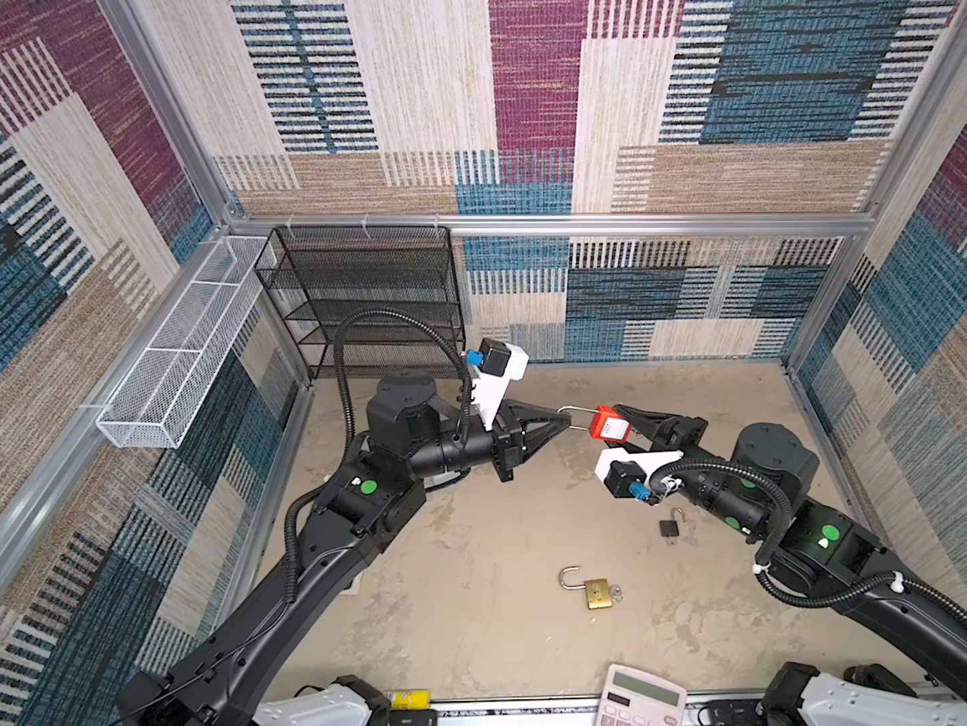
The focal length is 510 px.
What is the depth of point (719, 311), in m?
1.184
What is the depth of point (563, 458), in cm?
106.8
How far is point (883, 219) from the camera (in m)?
0.965
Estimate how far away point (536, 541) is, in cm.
94.4
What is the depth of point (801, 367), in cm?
126.2
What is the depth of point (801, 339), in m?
1.221
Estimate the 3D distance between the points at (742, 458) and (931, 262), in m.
0.672
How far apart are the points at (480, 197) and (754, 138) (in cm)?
49.1
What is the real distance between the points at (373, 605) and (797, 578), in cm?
67.3
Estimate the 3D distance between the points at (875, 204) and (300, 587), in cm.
112.3
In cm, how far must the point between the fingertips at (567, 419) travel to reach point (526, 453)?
6.7
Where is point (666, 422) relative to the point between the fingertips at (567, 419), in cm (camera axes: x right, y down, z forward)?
10.7, 0.3, -4.4
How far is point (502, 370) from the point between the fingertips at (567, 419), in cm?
11.7
